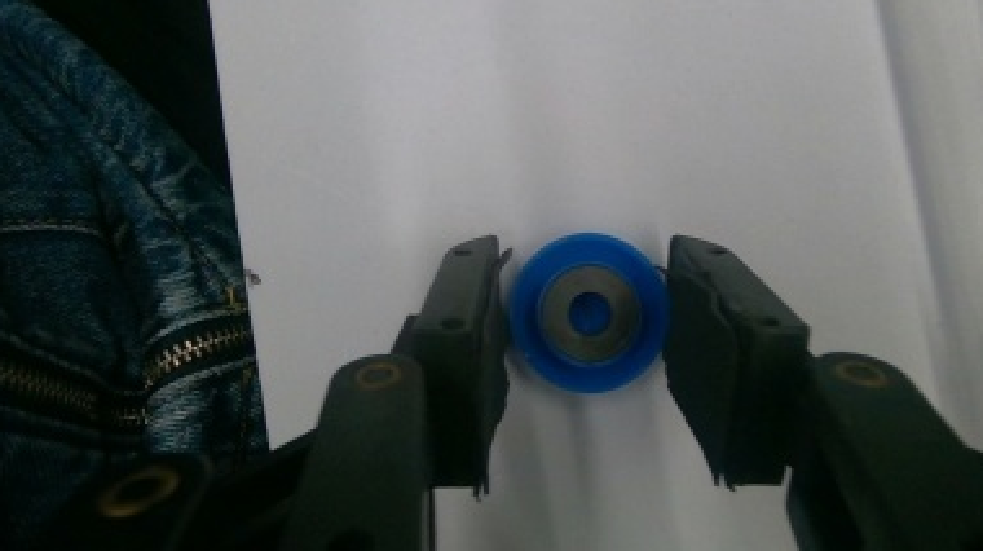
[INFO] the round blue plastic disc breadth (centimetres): 2.8
